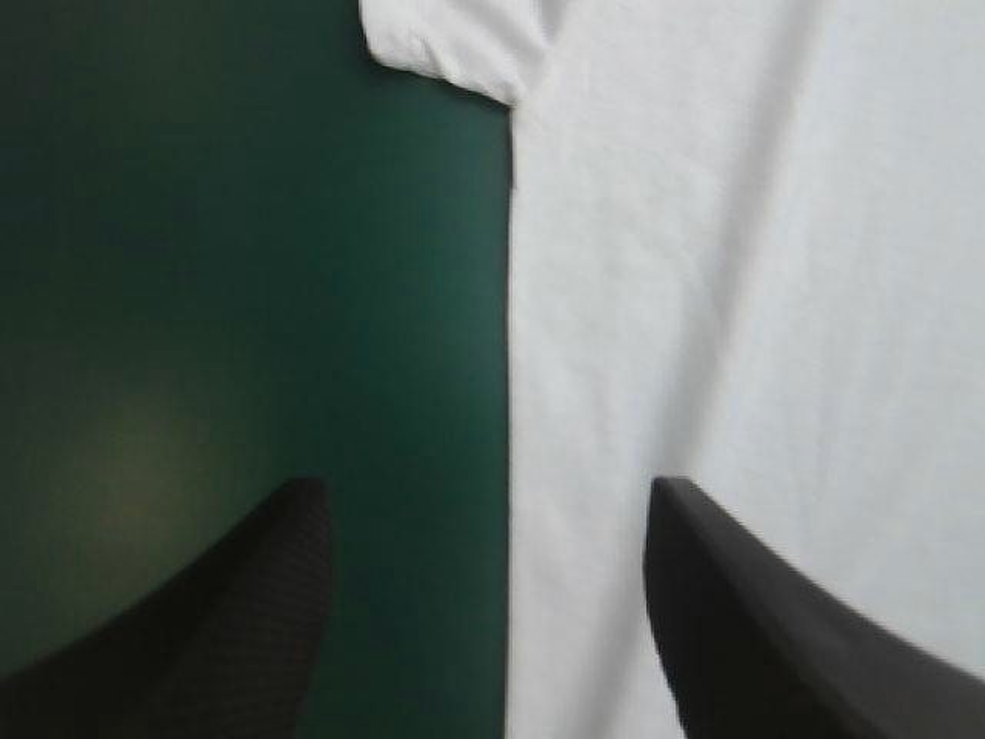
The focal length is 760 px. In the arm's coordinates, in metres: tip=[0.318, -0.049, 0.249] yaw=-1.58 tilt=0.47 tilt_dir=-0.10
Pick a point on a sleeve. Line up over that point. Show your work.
Sleeve: pixel (454, 45)
Where the gripper would land: (471, 461)
Gap right in the image: about -0.003 m
Gap up in the image: about 0.165 m
Image right, in the arm's axes = (cos(yaw), sin(yaw)) = (cos(-1.58), sin(-1.58)) = (-0.009, -1.000)
Image up, in the arm's axes = (-sin(yaw), cos(yaw)) = (1.000, -0.009)
Move = gap right * image right + gap up * image up = -0.003 * (-0.009, -1.000) + 0.165 * (1.000, -0.009) = (0.165, 0.002) m
Goal = tip + move = (0.318, -0.049) + (0.165, 0.002) = (0.483, -0.047) m
Distance to move = sqrt(0.165^2 + 0.002^2) = 0.165 m
Lined up to begin with (within 0.02 m)? 0.165 >= 0.02, so no
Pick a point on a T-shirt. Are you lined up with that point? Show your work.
T-shirt: pixel (739, 308)
Where the gripper would land: (471, 461)
Gap right in the image: about 0.100 m
Gap up in the image: about 0.055 m
Image right, in the arm's axes = (cos(yaw), sin(yaw)) = (cos(-1.58), sin(-1.58)) = (-0.009, -1.000)
Image up, in the arm's axes = (-sin(yaw), cos(yaw)) = (1.000, -0.009)
Move = gap right * image right + gap up * image up = 0.100 * (-0.009, -1.000) + 0.055 * (1.000, -0.009) = (0.054, -0.100) m
Goal = tip + move = (0.318, -0.049) + (0.054, -0.100) = (0.372, -0.149) m
Distance to move = sqrt(0.054^2 + (-0.100)^2) = 0.114 m
Lined up (within 0.02 m)? 0.114 >= 0.02, so no
